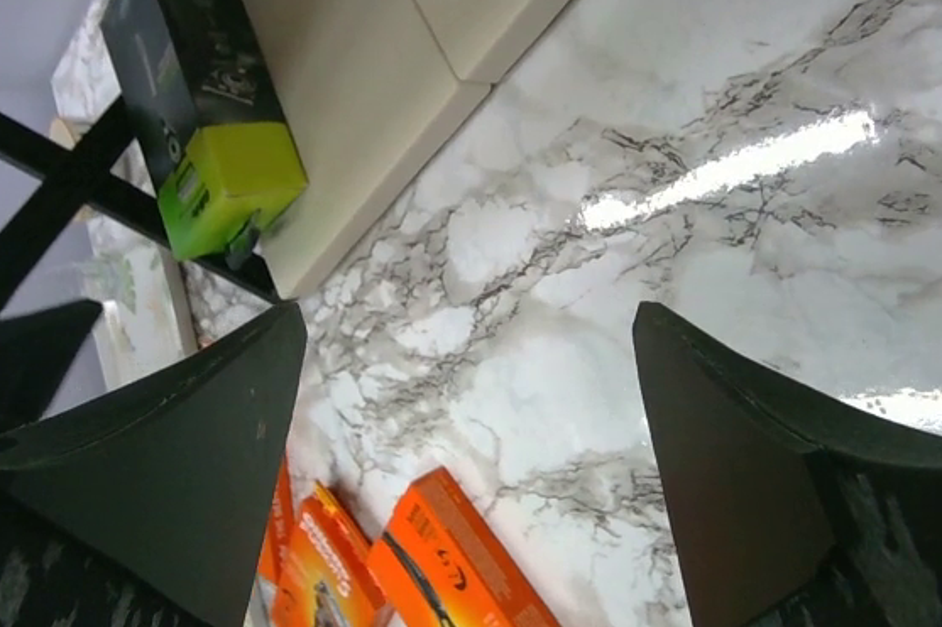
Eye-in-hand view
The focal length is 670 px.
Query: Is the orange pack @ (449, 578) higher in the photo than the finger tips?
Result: No.
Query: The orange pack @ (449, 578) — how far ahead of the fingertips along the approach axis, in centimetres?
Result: About 1.1 cm.
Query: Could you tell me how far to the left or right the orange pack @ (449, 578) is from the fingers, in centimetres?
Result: Left by 1.9 cm.
